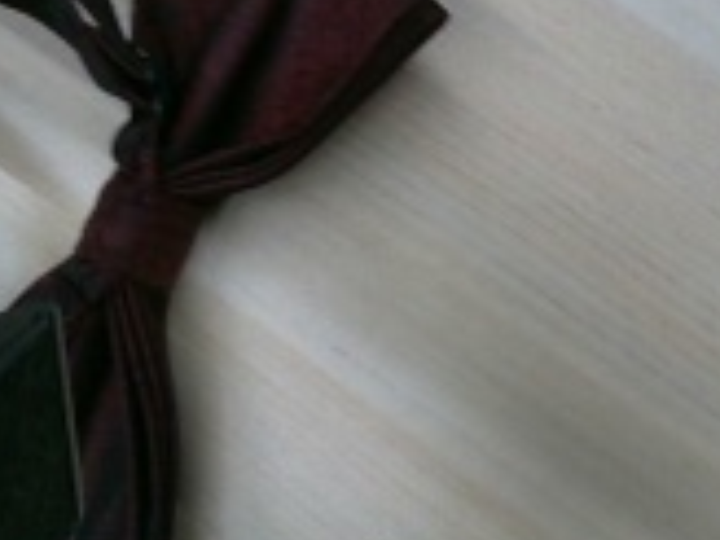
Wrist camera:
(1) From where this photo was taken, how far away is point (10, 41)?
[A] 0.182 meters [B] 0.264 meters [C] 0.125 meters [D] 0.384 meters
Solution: [A]
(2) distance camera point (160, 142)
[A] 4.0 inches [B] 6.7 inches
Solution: [B]
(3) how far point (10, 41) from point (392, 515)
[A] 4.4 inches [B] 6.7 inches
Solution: [A]
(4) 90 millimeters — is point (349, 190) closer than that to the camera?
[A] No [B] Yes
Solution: [A]
